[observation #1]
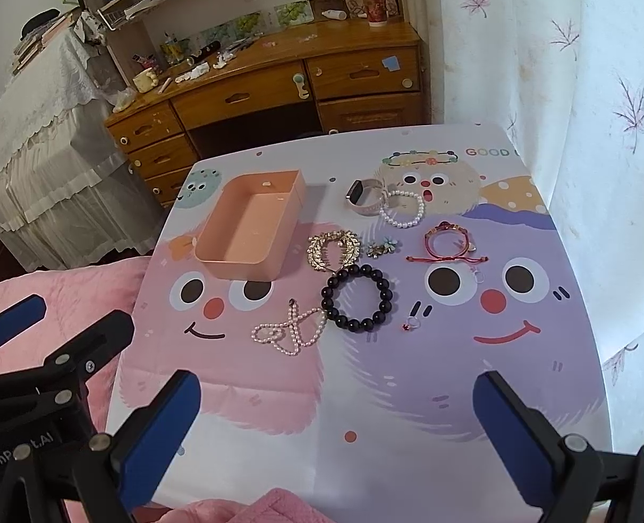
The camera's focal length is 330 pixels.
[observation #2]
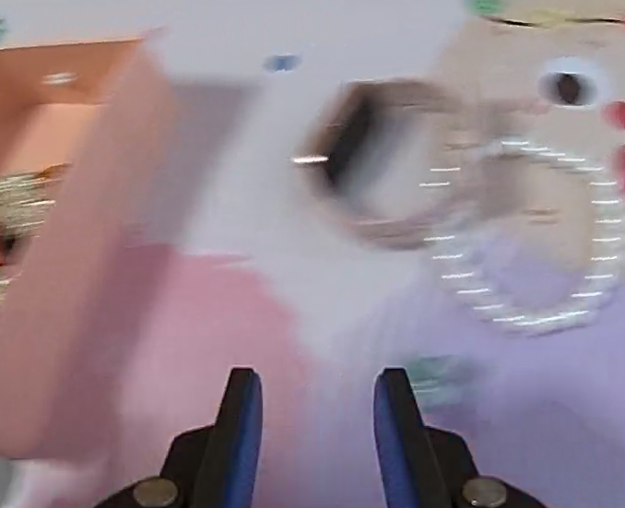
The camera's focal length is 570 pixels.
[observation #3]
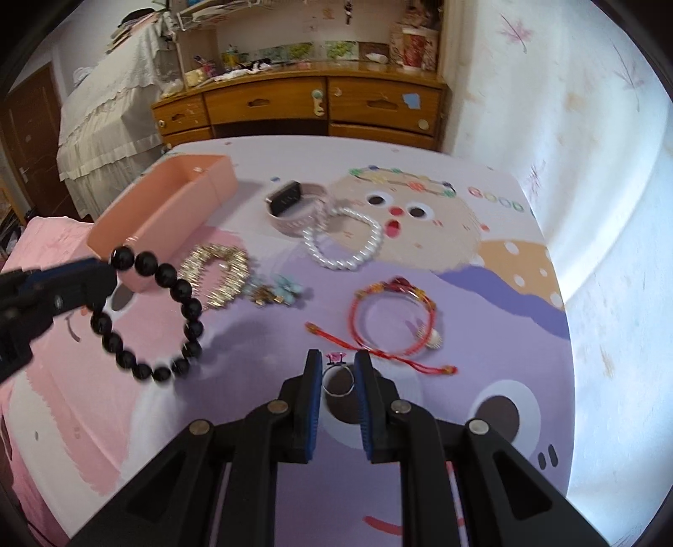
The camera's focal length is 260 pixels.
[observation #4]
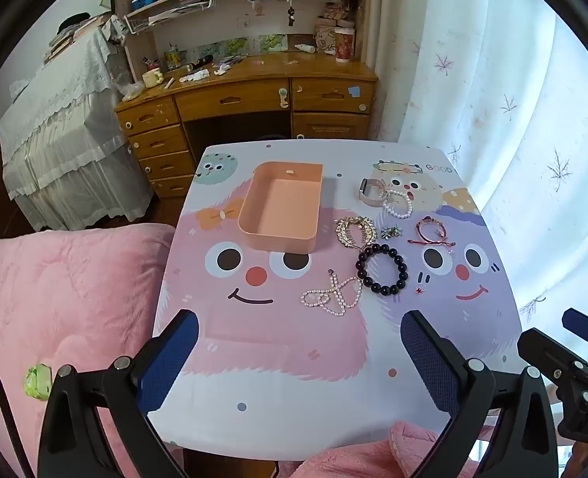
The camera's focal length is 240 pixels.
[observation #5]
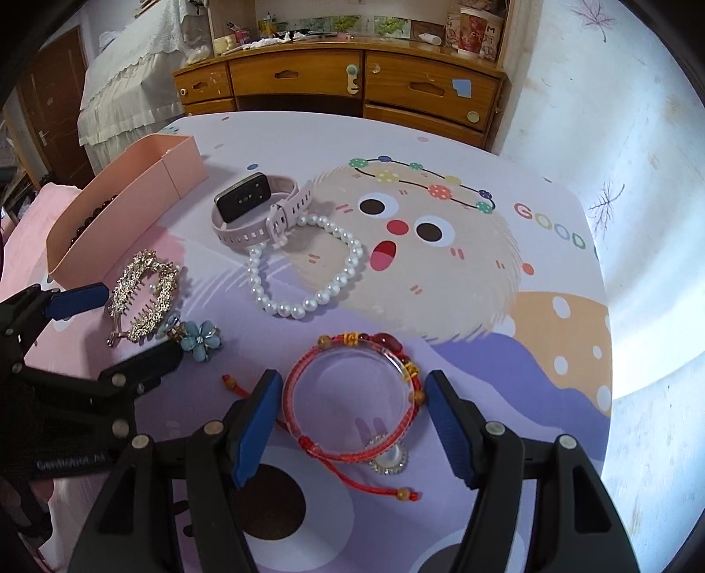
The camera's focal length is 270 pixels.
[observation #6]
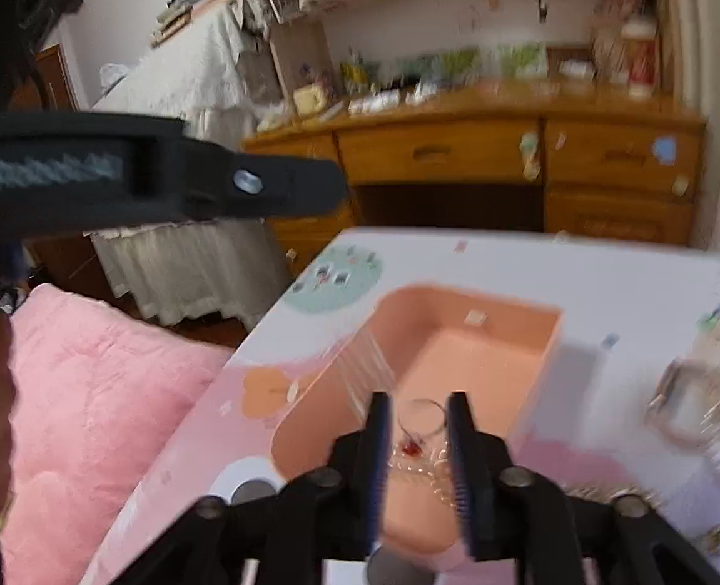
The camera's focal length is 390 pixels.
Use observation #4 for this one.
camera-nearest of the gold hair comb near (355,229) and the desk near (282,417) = the desk
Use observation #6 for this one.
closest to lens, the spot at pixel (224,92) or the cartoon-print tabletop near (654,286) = the cartoon-print tabletop near (654,286)
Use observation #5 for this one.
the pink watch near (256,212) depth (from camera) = 7.2 inches
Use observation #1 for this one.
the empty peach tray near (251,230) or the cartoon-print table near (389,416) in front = the cartoon-print table
